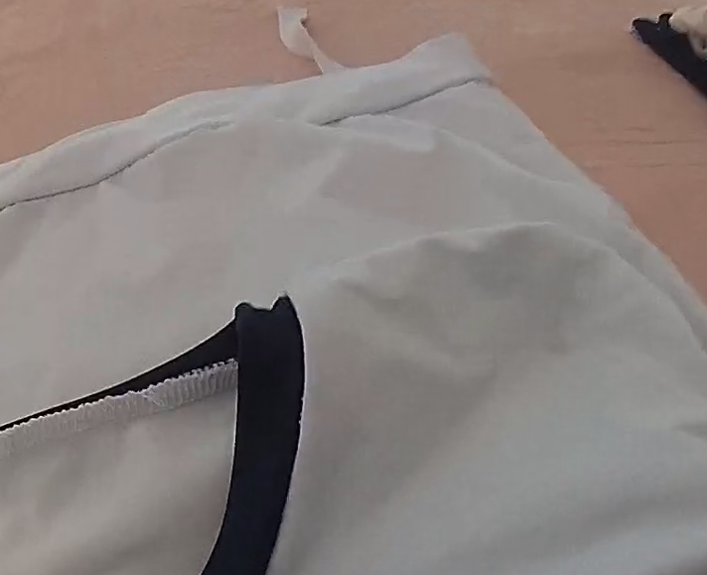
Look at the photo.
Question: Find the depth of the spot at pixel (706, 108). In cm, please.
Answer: Seen from the camera, the spot at pixel (706, 108) lies at a depth of 27.8 centimeters.

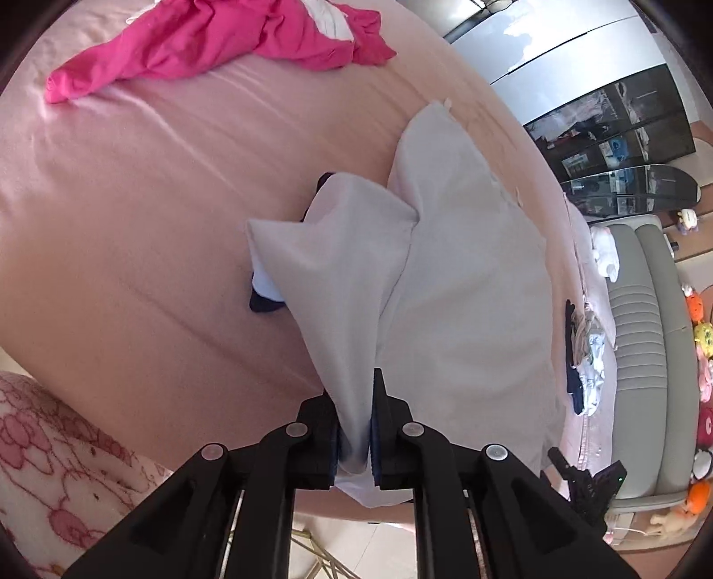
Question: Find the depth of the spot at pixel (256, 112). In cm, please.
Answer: Seen from the camera, the spot at pixel (256, 112) lies at a depth of 14.0 centimeters.

